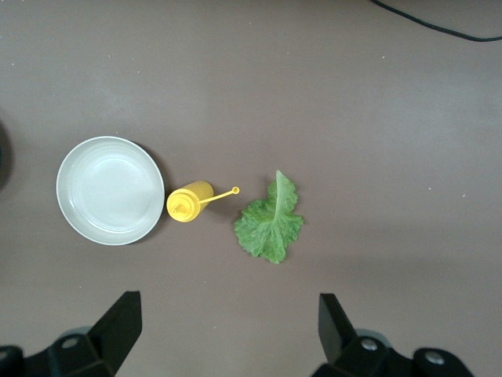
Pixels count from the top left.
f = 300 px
[request] Of the yellow squeeze bottle at [187, 202] and the green lettuce leaf, how many sit further right in the photo than the green lettuce leaf: none or one?
[reply] none
[request] With the camera looking straight north, which compass direction, east or west, leads from the green lettuce leaf toward the yellow squeeze bottle at [187, 202]?
[reply] west
